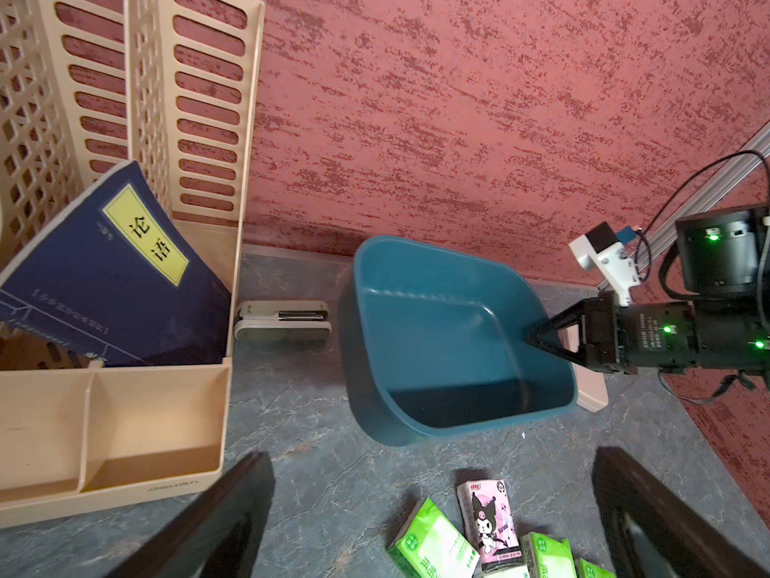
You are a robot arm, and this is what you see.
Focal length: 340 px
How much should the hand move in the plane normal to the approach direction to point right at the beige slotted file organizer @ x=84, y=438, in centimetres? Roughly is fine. left by 24 and down by 11
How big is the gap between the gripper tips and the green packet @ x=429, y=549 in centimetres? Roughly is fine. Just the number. 29
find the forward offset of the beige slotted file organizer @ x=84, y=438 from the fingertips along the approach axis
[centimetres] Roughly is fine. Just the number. 9
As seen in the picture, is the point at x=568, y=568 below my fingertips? yes
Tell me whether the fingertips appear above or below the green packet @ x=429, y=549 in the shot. above
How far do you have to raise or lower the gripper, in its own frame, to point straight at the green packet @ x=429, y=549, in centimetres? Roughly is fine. down by 27
